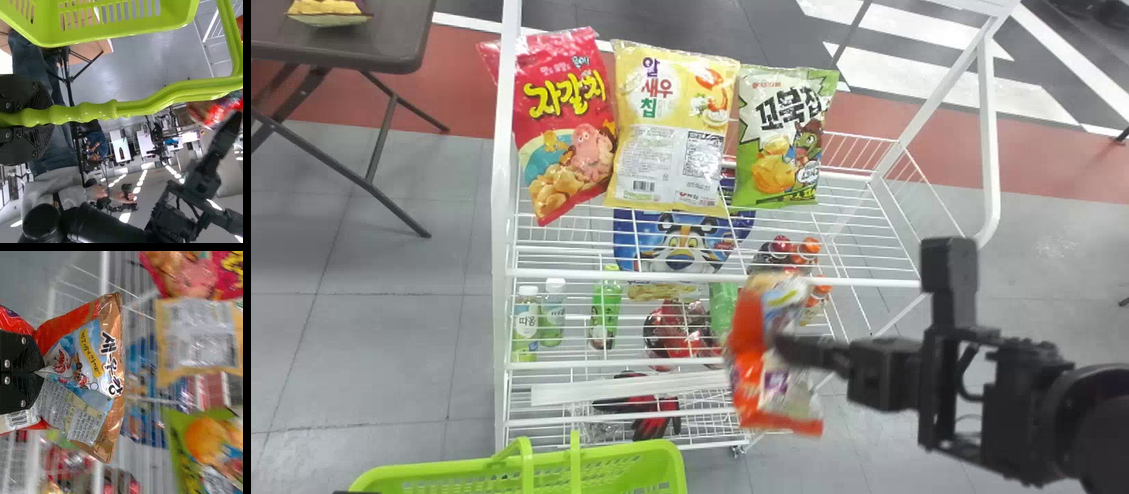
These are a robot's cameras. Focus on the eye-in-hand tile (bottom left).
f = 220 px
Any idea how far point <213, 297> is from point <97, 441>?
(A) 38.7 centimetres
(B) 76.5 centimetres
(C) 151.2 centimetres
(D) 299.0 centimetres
(A)
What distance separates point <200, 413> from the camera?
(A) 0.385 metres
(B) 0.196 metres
(A)
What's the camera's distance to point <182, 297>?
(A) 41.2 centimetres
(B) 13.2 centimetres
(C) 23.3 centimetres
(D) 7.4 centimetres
(A)
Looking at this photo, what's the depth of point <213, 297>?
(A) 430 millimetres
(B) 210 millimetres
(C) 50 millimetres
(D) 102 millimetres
(A)
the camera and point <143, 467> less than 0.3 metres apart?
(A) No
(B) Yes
(A)
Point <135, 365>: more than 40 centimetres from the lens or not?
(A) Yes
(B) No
(A)
